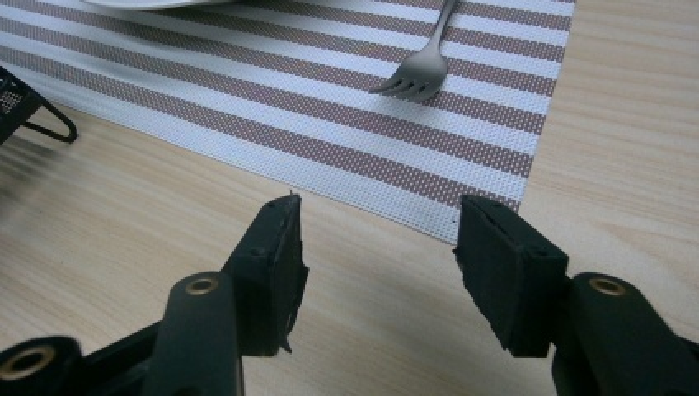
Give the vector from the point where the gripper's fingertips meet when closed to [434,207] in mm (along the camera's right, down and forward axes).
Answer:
(25, -5, 30)

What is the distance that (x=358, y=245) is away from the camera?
139 millimetres

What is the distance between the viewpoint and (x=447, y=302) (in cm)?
12.5

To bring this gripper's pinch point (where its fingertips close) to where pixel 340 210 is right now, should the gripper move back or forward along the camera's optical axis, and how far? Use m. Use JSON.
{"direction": "forward", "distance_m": 0.035}

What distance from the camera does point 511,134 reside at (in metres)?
0.153

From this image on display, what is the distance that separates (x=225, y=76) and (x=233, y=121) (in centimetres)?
3.4

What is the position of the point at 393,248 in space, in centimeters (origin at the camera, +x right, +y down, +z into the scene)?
(1.7, 1.9, 13.7)

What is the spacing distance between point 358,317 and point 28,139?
202 millimetres

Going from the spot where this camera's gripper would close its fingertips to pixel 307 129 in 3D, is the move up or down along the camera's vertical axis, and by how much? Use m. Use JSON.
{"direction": "up", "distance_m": 0.041}

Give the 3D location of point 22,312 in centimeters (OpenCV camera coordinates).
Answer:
(-13.2, 4.6, 14.5)

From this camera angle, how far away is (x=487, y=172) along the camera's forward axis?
14.6cm

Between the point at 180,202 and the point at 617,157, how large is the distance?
0.185 meters

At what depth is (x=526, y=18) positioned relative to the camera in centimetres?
18.4

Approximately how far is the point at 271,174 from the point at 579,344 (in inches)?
5.05

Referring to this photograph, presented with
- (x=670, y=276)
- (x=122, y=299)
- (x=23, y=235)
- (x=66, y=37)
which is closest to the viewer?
(x=670, y=276)

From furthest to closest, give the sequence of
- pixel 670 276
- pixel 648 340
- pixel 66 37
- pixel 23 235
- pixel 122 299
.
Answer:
pixel 66 37 → pixel 23 235 → pixel 122 299 → pixel 670 276 → pixel 648 340

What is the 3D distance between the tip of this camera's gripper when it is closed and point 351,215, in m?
0.034

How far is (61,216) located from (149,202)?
43mm

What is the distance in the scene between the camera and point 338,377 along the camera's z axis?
0.118 meters

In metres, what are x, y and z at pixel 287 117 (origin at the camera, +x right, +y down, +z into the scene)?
(-0.029, -0.039, 0.174)

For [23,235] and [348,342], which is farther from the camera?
[23,235]

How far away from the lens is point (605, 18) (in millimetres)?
178

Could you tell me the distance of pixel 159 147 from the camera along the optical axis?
0.579 feet

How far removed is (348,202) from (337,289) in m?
0.036

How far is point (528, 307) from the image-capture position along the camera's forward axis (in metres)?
0.071

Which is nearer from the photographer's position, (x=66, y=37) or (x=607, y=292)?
(x=607, y=292)

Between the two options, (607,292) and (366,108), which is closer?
(607,292)
